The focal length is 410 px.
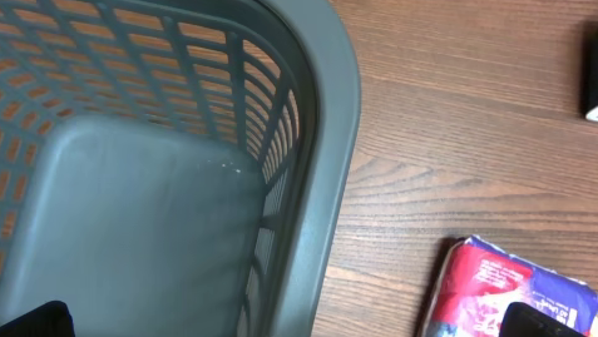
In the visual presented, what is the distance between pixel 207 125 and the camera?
0.374 m

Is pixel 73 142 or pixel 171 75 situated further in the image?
pixel 73 142

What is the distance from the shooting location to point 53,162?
404 millimetres

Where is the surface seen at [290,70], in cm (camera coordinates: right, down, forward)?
(-0.4, -4.4, 18.7)

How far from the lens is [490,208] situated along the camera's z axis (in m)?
0.447

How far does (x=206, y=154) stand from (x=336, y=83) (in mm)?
273

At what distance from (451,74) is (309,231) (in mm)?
380

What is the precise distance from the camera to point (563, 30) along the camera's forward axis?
0.483m

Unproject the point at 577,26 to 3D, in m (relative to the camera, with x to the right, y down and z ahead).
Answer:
(0.319, -0.163, 0.484)

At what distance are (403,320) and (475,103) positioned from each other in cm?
25.0

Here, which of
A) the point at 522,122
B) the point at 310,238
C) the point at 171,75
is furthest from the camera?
the point at 522,122

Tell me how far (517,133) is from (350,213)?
207 mm

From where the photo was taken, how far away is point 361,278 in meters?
0.428

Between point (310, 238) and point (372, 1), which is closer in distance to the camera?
point (310, 238)

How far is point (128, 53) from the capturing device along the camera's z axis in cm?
26.4

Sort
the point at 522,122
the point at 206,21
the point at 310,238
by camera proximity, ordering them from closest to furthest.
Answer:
the point at 310,238
the point at 206,21
the point at 522,122

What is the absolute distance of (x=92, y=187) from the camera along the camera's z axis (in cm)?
40.3

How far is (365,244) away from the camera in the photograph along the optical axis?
1.423 ft

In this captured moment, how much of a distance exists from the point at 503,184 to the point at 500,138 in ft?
0.169

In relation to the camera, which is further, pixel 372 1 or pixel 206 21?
pixel 372 1

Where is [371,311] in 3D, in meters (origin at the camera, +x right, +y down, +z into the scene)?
(0.075, 0.149, 0.423)

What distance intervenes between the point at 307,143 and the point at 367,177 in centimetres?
29.1

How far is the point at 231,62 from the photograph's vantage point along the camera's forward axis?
0.230m
